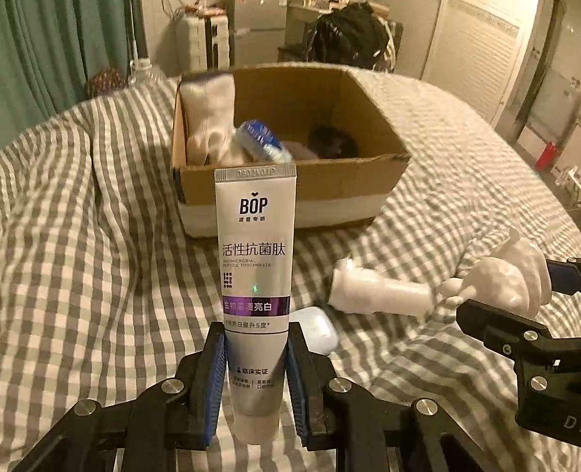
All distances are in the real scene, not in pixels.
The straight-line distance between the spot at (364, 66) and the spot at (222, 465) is 1.611 meters.
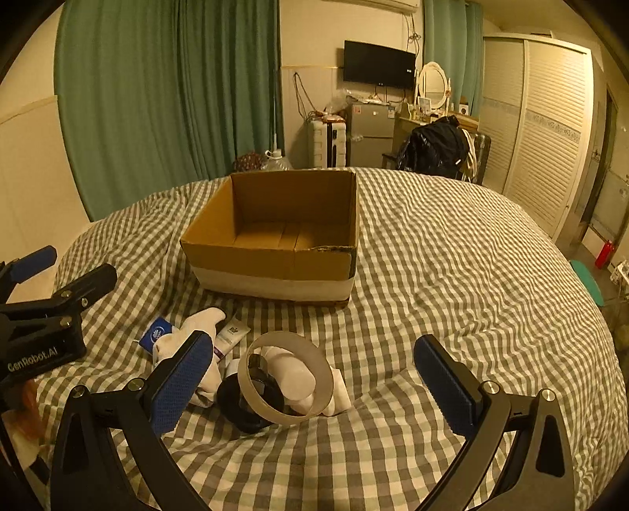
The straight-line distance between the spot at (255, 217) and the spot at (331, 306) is 0.240 meters.
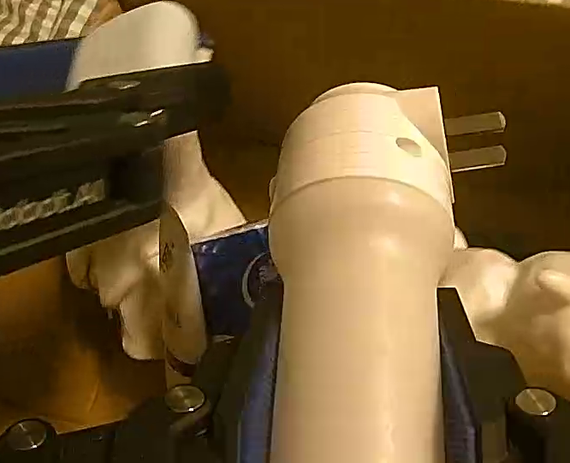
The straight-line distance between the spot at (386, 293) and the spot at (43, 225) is 0.067 meters.
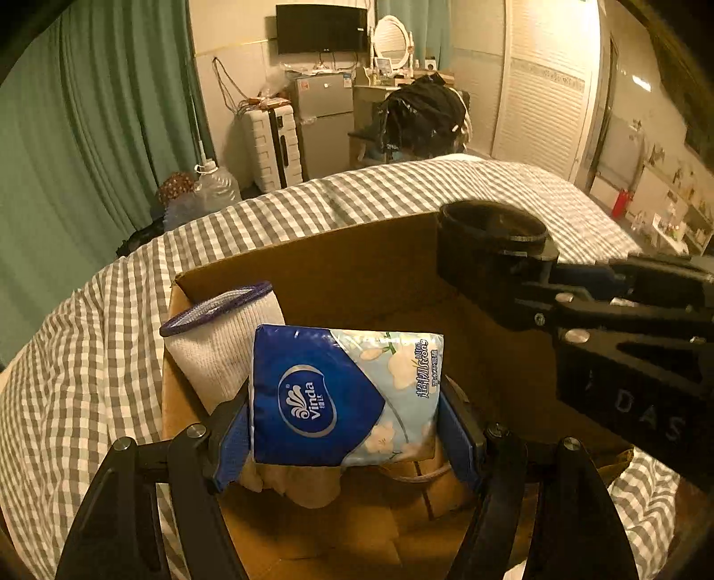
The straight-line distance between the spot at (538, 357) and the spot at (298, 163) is 1.735 meters.
